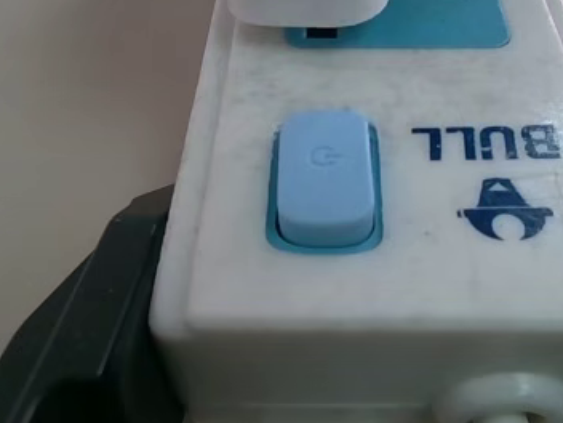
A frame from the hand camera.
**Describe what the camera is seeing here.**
A close-up shows a white power strip with a blue switch, along with dark blue BULL lettering and a logo of a head in a hat. Part of a white object sits on the strip at the top edge, and a black gripper part is at the lower left. The surface behind is a plain greyish beige.

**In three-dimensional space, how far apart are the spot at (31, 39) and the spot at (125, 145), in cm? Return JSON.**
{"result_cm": 4.2}

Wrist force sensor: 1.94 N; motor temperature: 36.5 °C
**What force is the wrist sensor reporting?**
1.94 N

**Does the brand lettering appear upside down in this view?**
Yes, the lettering is upside down from this angle.

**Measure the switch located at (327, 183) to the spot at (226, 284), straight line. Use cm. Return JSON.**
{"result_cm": 1.6}

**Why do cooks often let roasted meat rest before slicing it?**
Resting helps the meat keep more of its juices when it is cut.

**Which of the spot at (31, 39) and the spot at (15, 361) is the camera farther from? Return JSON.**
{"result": "spot at (31, 39)"}

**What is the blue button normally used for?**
It is normally used to turn the power on or off.

